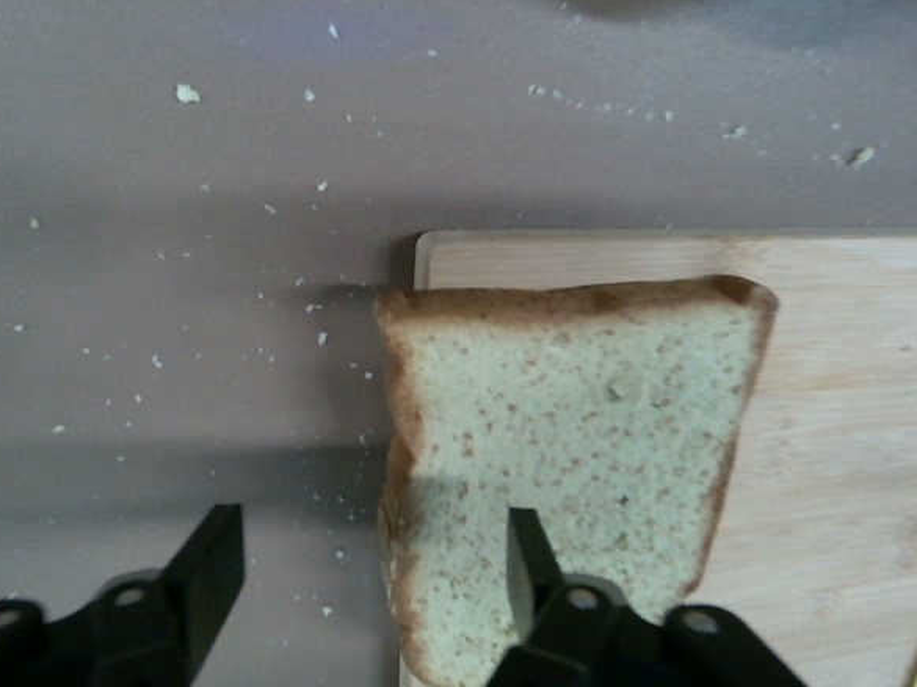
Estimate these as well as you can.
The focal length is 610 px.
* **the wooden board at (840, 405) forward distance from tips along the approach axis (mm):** 53
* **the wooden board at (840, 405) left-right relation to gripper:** right
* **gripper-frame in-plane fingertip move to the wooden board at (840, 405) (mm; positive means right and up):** 163, 20
